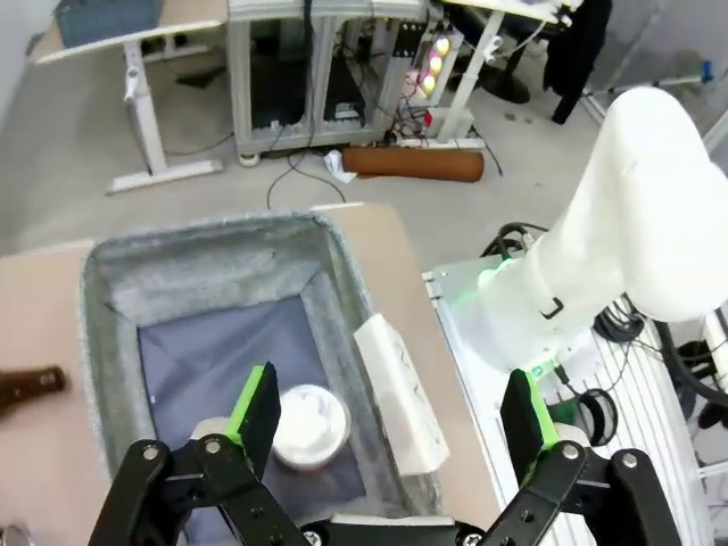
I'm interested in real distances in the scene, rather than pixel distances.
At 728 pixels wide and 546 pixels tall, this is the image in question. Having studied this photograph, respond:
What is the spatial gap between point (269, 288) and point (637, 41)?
2808mm

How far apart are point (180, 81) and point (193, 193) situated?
78.1cm

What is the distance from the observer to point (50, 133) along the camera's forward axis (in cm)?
146.0

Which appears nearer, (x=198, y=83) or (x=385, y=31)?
(x=385, y=31)

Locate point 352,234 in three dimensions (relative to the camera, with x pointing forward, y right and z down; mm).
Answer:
(467, -13, -50)

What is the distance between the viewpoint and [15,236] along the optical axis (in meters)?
1.21

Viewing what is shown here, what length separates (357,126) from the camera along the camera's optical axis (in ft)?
5.42

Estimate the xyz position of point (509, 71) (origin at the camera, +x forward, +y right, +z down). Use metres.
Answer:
(2.197, 0.888, -1.272)

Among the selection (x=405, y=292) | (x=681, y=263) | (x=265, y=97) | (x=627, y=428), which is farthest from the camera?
(x=265, y=97)

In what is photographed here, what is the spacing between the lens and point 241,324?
1.255 ft

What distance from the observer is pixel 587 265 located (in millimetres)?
380

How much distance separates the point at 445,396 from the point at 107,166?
1649 millimetres

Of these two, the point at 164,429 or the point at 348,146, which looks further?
the point at 348,146

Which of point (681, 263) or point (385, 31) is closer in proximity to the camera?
point (681, 263)

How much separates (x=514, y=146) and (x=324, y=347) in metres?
2.03

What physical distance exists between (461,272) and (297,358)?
1.109ft

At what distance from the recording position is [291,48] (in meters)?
1.73

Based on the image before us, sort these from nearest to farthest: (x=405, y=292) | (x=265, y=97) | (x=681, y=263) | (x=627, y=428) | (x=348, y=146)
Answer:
1. (x=681, y=263)
2. (x=405, y=292)
3. (x=627, y=428)
4. (x=265, y=97)
5. (x=348, y=146)

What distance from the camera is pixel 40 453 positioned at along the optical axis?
0.28m

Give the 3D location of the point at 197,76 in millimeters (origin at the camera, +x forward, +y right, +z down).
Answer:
(1790, -838, -1019)

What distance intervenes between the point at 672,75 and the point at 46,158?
3.48m

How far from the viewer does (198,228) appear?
317 millimetres

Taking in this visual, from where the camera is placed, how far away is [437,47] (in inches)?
60.84
